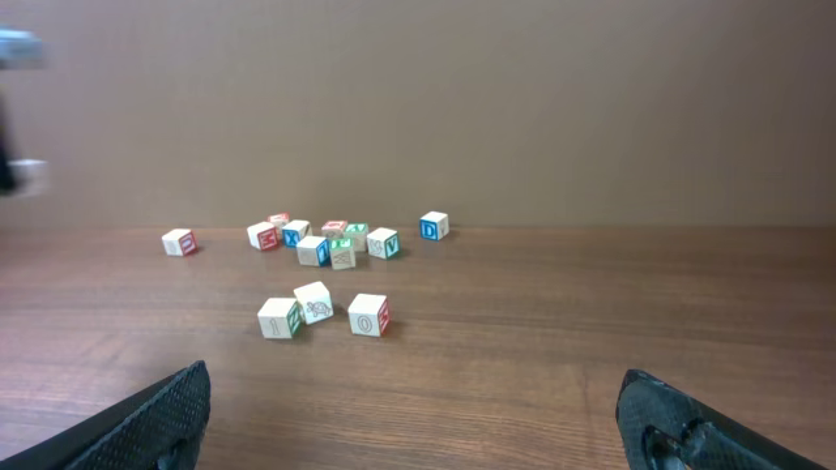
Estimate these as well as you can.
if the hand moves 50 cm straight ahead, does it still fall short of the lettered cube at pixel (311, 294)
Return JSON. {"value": false}
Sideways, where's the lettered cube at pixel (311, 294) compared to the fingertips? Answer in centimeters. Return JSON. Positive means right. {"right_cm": -10.8}
